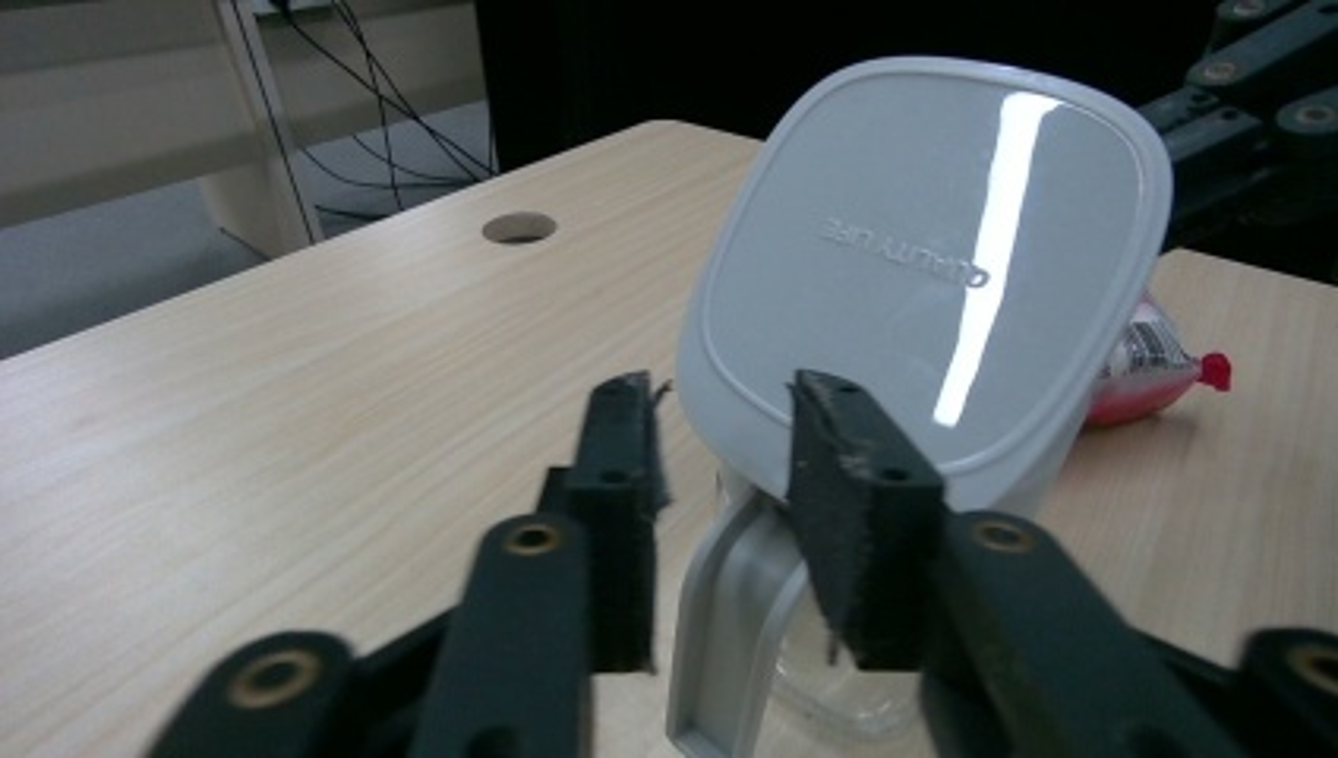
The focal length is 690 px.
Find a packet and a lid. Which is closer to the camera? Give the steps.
Packet: pixel (1150, 374), depth ≈ 27.3 cm
Lid: pixel (932, 260), depth ≈ 13.4 cm
Depths: 13.4 < 27.3
Closer to the camera: lid
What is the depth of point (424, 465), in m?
0.278
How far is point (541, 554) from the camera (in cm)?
6.8
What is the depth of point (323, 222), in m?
1.706
